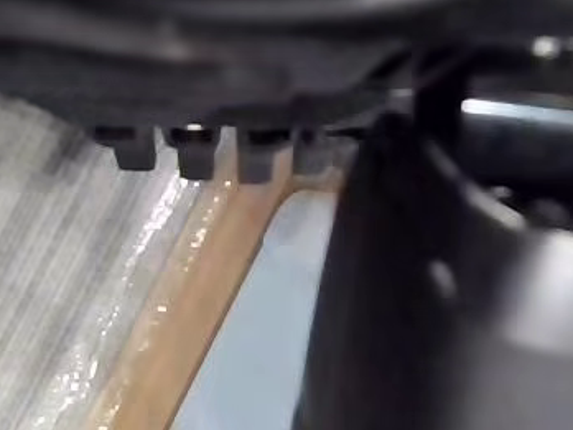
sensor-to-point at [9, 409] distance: 0.650m
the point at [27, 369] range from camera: 0.648m
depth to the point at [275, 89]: 0.058m
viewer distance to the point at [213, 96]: 0.061m
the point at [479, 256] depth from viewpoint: 0.049m
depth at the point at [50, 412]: 0.684m
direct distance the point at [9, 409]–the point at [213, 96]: 0.755m
